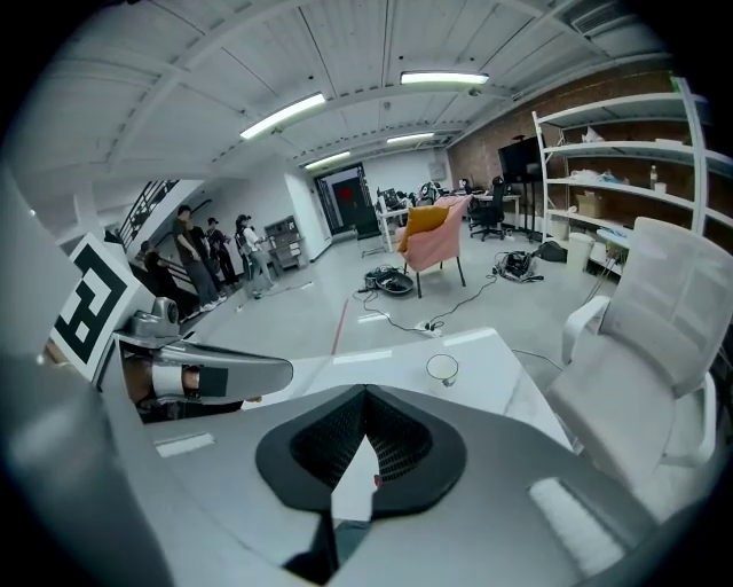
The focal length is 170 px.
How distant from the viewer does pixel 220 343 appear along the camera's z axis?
5.998ft

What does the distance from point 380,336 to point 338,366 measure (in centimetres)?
74.7

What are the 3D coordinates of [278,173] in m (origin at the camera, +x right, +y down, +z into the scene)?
(-2.056, -2.925, 3.305)

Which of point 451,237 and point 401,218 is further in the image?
point 401,218

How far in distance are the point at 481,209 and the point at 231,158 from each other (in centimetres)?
495.1

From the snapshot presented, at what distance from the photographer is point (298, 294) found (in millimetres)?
2577

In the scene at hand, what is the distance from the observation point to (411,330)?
127.8cm

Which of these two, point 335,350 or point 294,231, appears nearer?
point 335,350

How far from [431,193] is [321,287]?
278.7cm

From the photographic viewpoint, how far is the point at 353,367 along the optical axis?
1.889 feet

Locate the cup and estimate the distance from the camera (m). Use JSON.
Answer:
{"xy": [441, 368], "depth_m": 0.395}

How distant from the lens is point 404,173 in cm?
463.5

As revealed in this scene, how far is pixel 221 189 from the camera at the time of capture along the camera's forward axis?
10.527ft

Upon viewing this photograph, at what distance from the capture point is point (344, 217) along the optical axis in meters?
5.435

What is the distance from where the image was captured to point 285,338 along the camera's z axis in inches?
62.78

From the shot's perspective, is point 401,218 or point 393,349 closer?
point 393,349

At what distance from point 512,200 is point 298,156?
205.16 inches

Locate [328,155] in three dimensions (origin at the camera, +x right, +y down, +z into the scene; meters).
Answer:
(-1.007, -3.765, 3.757)
